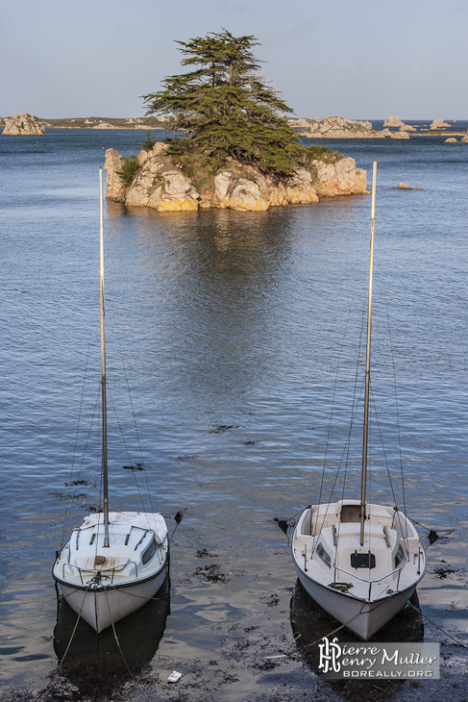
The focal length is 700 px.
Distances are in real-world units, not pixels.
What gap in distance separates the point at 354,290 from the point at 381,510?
40.0 meters

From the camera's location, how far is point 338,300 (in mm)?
58500

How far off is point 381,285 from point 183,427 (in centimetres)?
3477

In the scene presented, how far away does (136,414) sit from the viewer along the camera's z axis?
35.7m

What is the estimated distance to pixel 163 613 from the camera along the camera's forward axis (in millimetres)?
20922

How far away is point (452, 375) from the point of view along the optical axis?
41062 millimetres

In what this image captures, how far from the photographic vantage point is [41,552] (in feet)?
79.6

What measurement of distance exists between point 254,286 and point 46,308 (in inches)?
717

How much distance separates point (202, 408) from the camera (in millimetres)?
36562

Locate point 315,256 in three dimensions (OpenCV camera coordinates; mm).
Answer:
(8698, -10079, 74125)

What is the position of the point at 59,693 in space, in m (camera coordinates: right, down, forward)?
(-4.41, 8.64, 17.56)

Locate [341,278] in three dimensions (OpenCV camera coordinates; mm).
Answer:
(10224, -6892, 66125)

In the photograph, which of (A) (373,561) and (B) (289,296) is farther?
(B) (289,296)

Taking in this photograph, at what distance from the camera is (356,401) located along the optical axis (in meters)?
37.5

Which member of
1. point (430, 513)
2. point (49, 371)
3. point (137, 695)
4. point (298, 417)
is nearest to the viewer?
point (137, 695)

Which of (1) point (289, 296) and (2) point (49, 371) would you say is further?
(1) point (289, 296)

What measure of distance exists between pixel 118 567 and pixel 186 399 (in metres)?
18.4

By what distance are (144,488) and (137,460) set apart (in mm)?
2518

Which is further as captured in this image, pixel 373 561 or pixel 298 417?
pixel 298 417

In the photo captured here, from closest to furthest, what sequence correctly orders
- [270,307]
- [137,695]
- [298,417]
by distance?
1. [137,695]
2. [298,417]
3. [270,307]

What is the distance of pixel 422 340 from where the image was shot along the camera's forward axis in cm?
4781

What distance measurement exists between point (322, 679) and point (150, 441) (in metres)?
16.5

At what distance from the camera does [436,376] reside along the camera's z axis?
40938 millimetres
